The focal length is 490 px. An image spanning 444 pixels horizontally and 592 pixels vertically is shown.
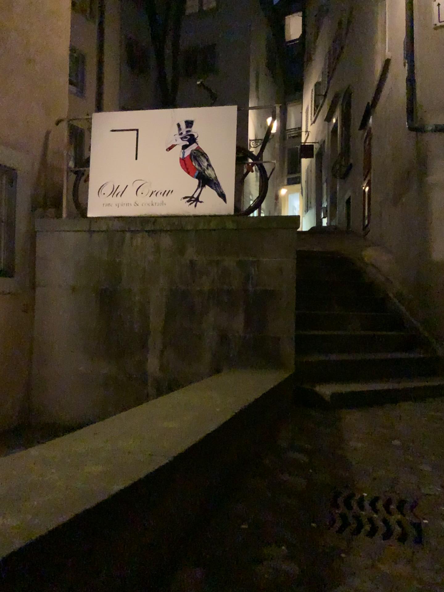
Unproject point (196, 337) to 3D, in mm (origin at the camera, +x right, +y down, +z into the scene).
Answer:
(-194, 380, 3891)

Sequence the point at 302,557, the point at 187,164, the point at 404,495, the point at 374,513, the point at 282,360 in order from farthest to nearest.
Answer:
the point at 187,164 → the point at 282,360 → the point at 404,495 → the point at 374,513 → the point at 302,557

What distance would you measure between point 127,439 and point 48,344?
8.75 feet

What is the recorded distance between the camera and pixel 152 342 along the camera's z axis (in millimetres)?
3955

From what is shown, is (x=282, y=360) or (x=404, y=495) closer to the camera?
(x=404, y=495)

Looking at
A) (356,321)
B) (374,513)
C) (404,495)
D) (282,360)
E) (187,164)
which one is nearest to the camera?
(374,513)

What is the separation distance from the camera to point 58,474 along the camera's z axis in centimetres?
133

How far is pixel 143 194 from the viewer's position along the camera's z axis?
407 cm

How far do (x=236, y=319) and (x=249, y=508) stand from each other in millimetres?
1979

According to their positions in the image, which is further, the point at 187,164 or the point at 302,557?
the point at 187,164

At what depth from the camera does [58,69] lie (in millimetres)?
4426

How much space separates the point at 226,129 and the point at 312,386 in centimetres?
215

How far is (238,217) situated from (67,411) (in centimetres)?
211

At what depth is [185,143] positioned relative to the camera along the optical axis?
405 cm

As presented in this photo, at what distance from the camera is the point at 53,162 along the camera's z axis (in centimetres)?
435

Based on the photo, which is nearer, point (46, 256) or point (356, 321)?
point (46, 256)

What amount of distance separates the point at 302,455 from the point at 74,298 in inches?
92.7

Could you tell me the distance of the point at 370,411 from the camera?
3402 millimetres

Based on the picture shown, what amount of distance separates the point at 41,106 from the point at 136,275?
1689 mm

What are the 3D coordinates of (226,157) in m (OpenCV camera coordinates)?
(0.04, -1.07, 3.98)

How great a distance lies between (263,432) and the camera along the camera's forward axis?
2742 mm

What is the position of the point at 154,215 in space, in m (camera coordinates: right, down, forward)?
(-0.54, -0.61, 4.03)

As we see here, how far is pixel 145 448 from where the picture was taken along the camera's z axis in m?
1.59
